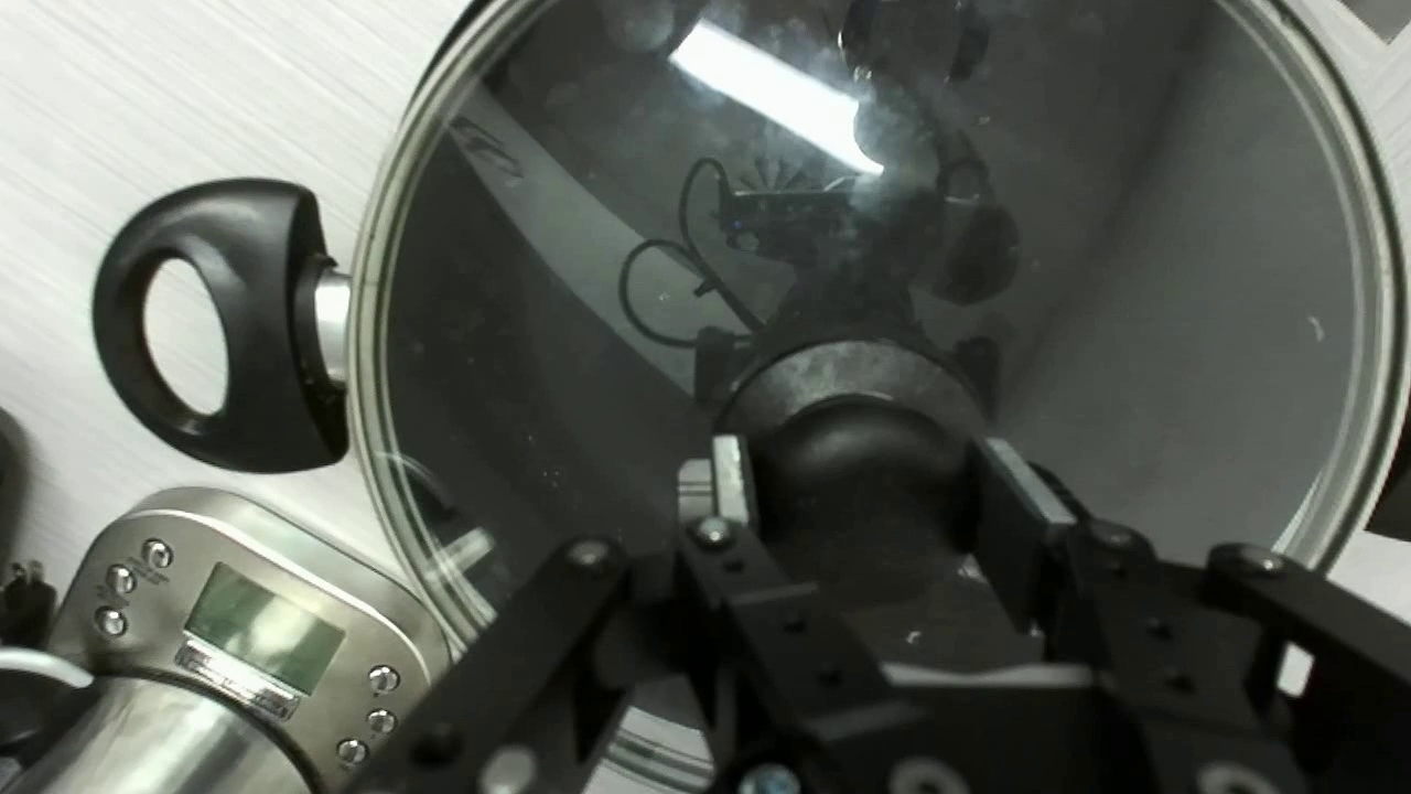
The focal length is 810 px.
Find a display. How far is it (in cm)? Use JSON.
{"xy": [247, 621], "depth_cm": 34.9}
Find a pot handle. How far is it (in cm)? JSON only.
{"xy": [237, 224], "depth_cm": 20.6}
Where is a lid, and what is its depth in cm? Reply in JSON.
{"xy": [1045, 191], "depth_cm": 18.5}
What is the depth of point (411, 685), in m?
0.354
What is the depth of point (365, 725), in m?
0.361
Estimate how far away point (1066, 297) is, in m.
0.194
